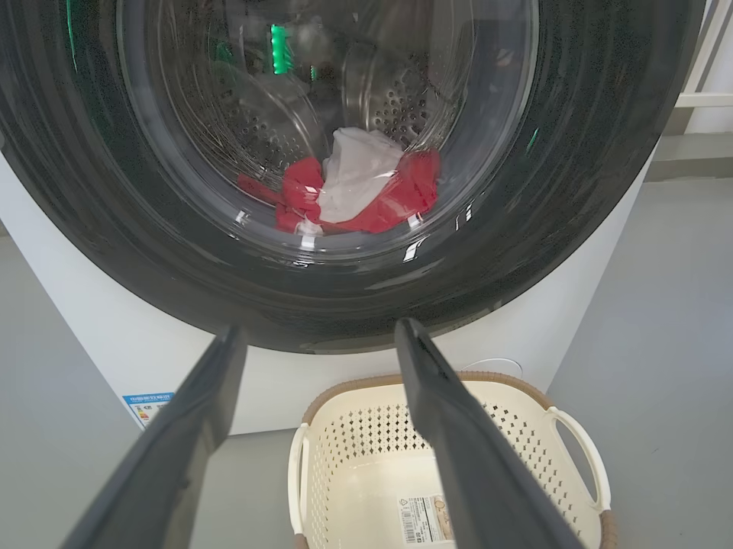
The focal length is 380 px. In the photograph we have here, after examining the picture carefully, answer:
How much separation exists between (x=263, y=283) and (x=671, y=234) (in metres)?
1.04

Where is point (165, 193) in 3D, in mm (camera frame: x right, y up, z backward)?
(-165, 66, -289)

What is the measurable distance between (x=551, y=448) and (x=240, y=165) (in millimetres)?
451

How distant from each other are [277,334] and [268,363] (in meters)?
0.10

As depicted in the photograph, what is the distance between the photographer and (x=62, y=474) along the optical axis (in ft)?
1.57

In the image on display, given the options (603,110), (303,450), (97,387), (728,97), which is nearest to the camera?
(603,110)

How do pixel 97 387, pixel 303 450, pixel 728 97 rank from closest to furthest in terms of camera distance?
1. pixel 303 450
2. pixel 97 387
3. pixel 728 97

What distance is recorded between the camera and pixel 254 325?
341mm

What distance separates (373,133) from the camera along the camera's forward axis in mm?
407

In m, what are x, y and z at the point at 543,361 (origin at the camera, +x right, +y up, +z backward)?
(0.230, -0.115, -0.514)

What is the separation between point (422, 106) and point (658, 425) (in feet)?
1.82

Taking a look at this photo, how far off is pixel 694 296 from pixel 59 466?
114.2 cm

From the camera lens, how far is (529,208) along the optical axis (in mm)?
315

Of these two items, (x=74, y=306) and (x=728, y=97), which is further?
(x=728, y=97)

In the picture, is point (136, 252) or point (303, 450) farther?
point (303, 450)

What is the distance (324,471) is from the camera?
0.45 meters

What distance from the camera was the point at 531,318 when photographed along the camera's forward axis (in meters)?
0.46

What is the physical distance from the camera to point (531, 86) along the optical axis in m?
0.29

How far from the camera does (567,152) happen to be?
28.8 cm

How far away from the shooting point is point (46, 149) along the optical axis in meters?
0.23

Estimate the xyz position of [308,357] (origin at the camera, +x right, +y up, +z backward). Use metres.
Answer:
(-0.070, -0.099, -0.441)

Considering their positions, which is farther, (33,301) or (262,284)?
(33,301)

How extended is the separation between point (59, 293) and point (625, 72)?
0.50 m
